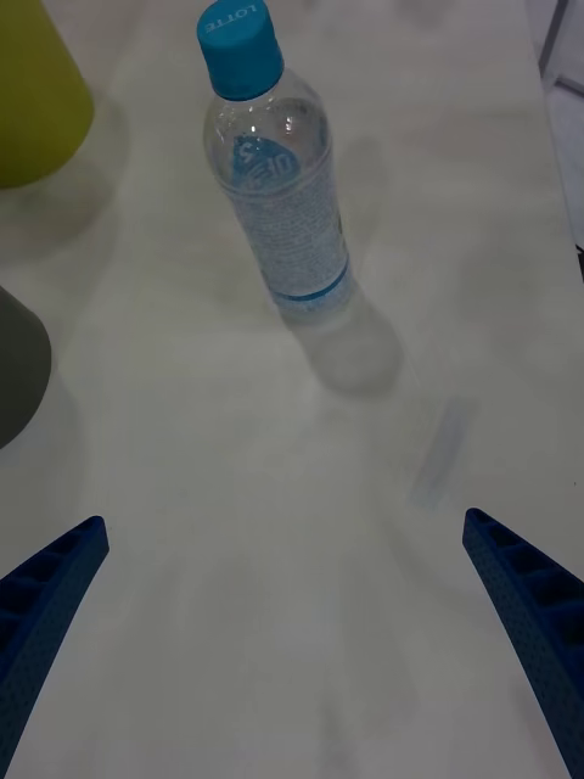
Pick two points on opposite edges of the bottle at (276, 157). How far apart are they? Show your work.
True size ≈ 6.1 cm
Edge pixels: (211, 167), (331, 149)
Size in the image = √((331 − 211)² + (167 − 149)²) = 121 px
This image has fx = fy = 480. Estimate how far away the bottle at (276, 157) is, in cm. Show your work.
Depth = focal length × true size ÷ size in the image = 480 × 6.1 ÷ 121 = 24.2 cm
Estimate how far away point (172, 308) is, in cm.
40.2
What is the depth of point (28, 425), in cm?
39.6
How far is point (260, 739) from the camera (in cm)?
29.2
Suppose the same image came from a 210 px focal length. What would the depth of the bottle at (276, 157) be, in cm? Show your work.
Depth = focal length × true size ÷ size in the image = 210 × 6.1 ÷ 121 = 10.6 cm
